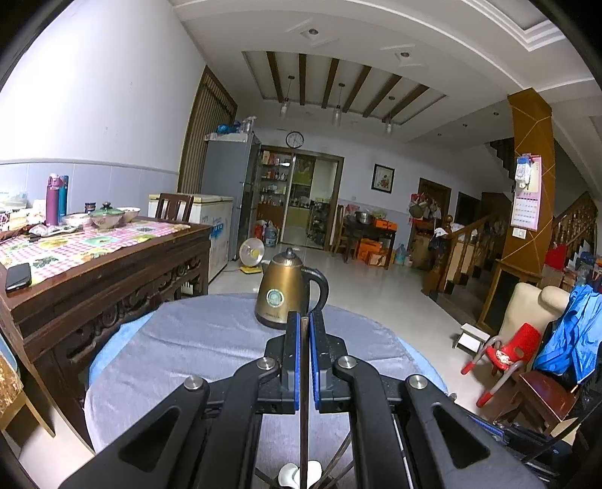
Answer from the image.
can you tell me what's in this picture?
it's a wide view of a home's dining area, with a gripper in front of a table covered in grey cloth, a bronze kettle on it, and a staircase off to the right.
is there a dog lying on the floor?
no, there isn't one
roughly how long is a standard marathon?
about 42.2 kilometres
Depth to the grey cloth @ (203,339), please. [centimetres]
Depth: 55 centimetres.
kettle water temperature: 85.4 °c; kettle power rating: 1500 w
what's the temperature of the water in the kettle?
the water in the kettle is at 85.4 °c.
